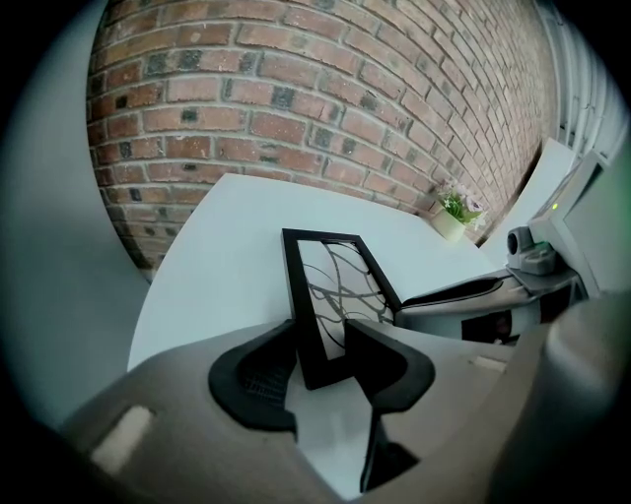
Hey, which is nearer the camera, point 339,343 or point 303,204? Return JSON. -> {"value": "point 339,343"}
Need depth of point 198,263 from the camera. (Unit: centimetres) Return JSON. -> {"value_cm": 11.5}
How far does the camera sit from point 191,307? (Unit: centimetres) Return JSON. -> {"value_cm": 8.8}
Can you tell me whether point 401,196 or point 201,164 is closer to the camera? Return JSON. -> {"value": "point 201,164"}
Depth of point 368,270 from the viewer? (Unit: centimetres) Return JSON. -> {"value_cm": 16.6}
